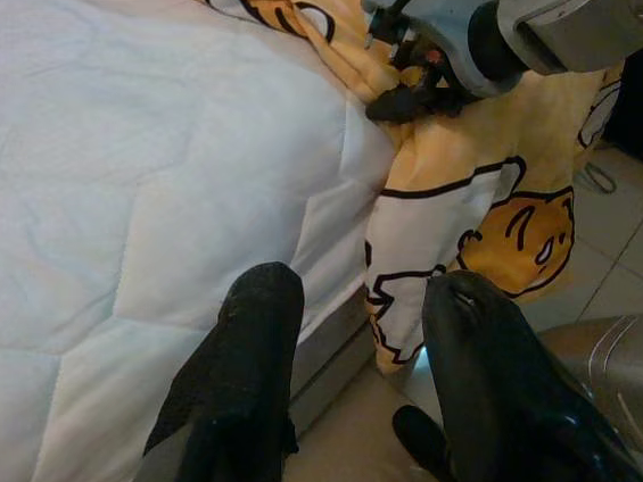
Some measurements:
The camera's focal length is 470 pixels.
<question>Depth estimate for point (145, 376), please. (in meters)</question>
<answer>0.28 meters</answer>
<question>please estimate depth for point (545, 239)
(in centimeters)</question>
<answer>47 centimeters</answer>
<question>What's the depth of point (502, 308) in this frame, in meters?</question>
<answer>0.08 meters</answer>
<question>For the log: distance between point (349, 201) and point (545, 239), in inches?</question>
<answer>9 inches</answer>
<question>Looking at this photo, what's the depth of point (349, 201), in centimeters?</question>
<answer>36 centimeters</answer>
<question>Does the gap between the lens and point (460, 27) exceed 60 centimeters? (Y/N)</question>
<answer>N</answer>
